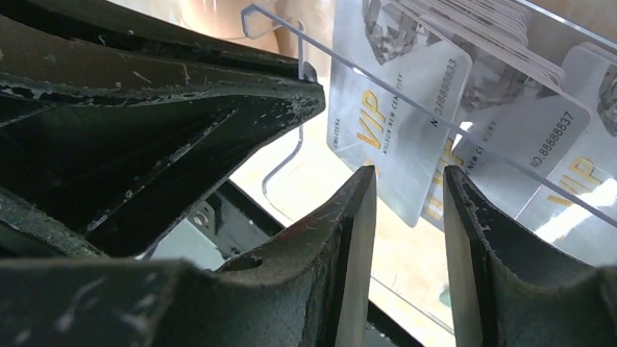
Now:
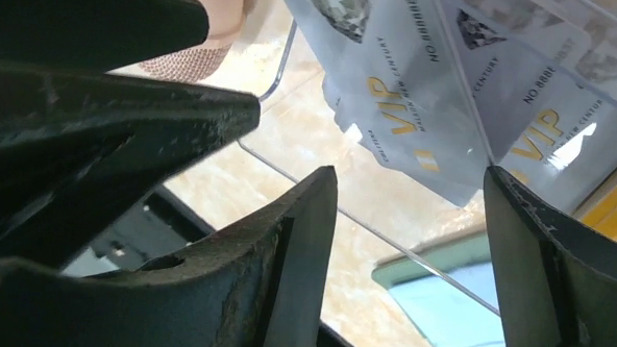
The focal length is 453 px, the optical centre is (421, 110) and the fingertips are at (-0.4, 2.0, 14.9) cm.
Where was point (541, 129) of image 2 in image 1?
[574, 177]
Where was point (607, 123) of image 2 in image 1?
out of view
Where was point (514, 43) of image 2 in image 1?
[510, 110]
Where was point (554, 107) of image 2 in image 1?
[587, 156]
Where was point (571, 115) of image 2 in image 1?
[608, 164]
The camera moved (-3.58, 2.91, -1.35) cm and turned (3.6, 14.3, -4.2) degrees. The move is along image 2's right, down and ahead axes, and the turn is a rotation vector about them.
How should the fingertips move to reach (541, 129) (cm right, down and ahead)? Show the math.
Match in image 1: (574, 177)
Lens distortion: small
Without the rotation = (574, 177) rotated by (-3.6, -14.3, 4.2) degrees = (451, 209)
Disparity in x = 451 − 541 = -90 px
Pixels from centre = 451 − 421 = 30 px
Depth = (focal length × move right − pixels from centre × move ahead) / disparity = (453 × (-3.58) − 30 × (-1.35)) / (-90) = (-1621.74 − (-40.5)) / (-90) = -1581.24 / (-90) = 17.6 cm
Right of the camera = (x − centre x) × depth / focal length = (541 − 421) × 17.6 / 453 = 4.7 cm
Down from the camera = (y − centre y) × depth / focal length = (129 − 110) × 17.6 / 453 = 0.7 cm
From the fingertips = (right, down, depth) − fingertips = (4.7, 0.7, 17.6) − (-0.4, 2.0, 14.9) = (5.1, -1.3, 2.7) cm
Between the fingers? no
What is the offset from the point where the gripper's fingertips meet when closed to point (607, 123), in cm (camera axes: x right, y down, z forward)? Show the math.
Match in image 1: out of view, so can't triangulate
Depth ≈ 16.7 cm
Right of the camera = (x − centre x) × depth / focal length = (607 − 421) × 16.7 / 453 = 6.9 cm
Down from the camera = (y − centre y) × depth / focal length = (123 − 110) × 16.7 / 453 = 0.5 cm
From the fingertips = (right, down, depth) − fingertips = (6.9, 0.5, 16.7) − (-0.4, 2.0, 14.9) = (7.3, -1.5, 1.8) cm
Between the fingers? no
